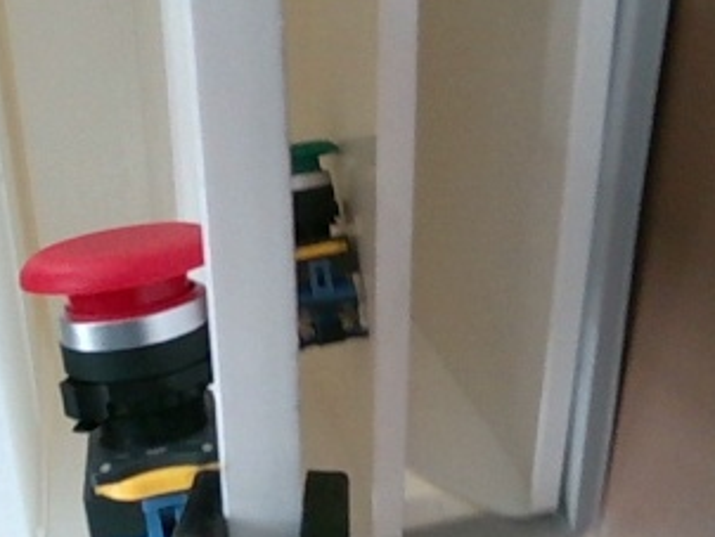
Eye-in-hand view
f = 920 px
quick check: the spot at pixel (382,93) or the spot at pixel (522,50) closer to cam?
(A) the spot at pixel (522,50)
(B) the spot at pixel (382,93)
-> (B)
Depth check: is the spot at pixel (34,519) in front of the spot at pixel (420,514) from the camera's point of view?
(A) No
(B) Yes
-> (B)
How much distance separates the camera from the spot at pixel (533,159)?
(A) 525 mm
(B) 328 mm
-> (B)
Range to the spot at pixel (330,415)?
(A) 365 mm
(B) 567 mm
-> (A)
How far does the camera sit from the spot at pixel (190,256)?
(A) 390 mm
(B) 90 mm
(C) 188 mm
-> (C)
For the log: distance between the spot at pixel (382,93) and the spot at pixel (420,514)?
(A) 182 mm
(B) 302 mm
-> (A)
